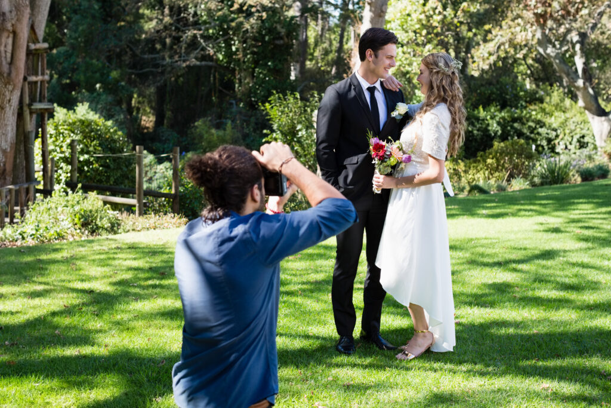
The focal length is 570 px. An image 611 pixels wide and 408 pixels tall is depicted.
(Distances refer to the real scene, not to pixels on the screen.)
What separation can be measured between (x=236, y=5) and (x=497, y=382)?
18577mm

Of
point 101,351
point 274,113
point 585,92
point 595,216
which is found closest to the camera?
point 101,351

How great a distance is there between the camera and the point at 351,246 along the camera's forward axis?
158 inches

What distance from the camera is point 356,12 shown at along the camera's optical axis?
71.3 feet

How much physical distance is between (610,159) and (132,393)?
16176 millimetres

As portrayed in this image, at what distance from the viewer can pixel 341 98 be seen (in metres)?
3.98

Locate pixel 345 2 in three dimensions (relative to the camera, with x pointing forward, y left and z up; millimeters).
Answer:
(23125, -1601, 8137)

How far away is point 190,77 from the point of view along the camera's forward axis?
78.8 ft

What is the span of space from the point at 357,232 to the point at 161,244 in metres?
4.68

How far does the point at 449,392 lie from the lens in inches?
137

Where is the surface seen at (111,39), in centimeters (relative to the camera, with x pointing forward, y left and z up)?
(2206, 745, 632)

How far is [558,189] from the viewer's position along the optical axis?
1253 cm

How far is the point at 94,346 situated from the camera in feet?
13.9

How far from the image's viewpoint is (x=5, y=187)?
9.41 meters

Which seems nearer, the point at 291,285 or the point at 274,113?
the point at 291,285

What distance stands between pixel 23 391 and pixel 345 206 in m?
2.65

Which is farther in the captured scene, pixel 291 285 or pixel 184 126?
pixel 184 126

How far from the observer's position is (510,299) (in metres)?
5.22

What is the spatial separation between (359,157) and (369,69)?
0.62 m

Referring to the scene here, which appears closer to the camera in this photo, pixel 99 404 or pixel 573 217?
pixel 99 404

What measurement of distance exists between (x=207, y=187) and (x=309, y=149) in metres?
10.3

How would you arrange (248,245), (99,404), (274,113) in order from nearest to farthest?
(248,245)
(99,404)
(274,113)

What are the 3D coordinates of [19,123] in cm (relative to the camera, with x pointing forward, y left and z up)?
(1077, 538, 150)
